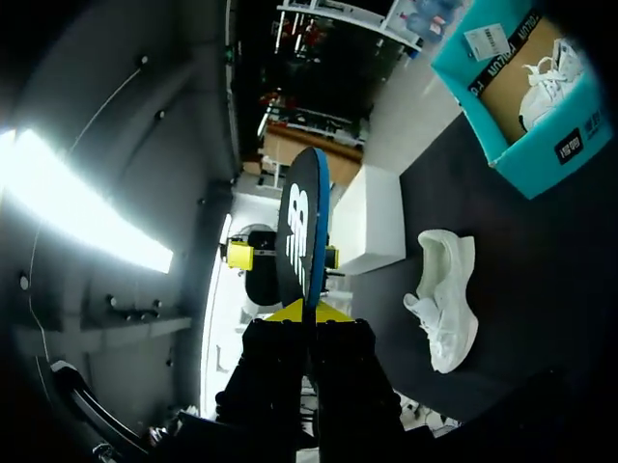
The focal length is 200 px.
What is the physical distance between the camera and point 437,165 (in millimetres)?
466

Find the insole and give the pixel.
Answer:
(300,226)

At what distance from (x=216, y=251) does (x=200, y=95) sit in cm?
361.5

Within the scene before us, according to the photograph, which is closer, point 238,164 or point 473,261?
point 473,261

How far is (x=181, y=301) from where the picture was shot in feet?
13.54

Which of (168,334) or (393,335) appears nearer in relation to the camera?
(393,335)

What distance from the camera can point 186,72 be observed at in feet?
7.20

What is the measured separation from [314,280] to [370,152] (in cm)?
333.1

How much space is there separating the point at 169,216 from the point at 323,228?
4.33 meters

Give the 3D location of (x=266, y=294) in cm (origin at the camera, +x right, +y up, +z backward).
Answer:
(-6.5, -10.0, -28.8)

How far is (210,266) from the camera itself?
15.024ft

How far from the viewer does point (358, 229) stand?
2.002 ft

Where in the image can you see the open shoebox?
(541, 144)

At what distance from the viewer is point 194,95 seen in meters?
2.69

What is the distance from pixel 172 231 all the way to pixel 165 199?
0.82 metres

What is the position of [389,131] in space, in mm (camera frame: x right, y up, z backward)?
(1062, 1293, -2398)

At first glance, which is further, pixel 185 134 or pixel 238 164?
pixel 238 164

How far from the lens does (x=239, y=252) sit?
0.840 feet

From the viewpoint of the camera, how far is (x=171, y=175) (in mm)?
3094
